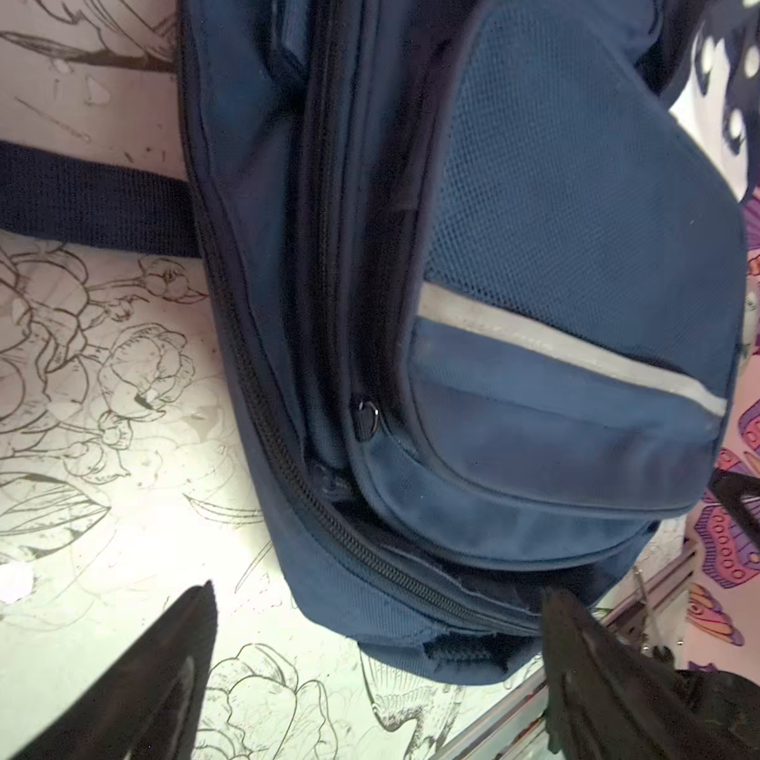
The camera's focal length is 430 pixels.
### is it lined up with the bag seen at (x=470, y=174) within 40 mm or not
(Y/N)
N

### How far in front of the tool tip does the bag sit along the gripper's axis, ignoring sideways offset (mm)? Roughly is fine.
roughly 74 mm

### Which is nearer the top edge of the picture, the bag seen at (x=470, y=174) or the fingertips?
the bag seen at (x=470, y=174)

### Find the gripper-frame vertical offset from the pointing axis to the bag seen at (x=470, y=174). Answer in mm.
up 80 mm

